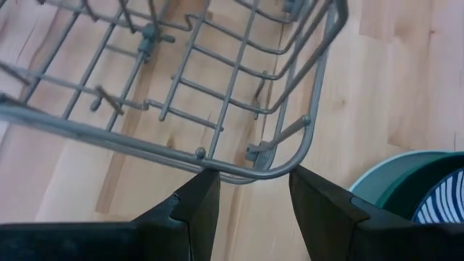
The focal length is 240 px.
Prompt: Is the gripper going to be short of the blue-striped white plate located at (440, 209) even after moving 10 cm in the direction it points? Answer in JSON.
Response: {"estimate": false}

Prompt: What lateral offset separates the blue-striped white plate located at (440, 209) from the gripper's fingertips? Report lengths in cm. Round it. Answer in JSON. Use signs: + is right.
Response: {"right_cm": 16}

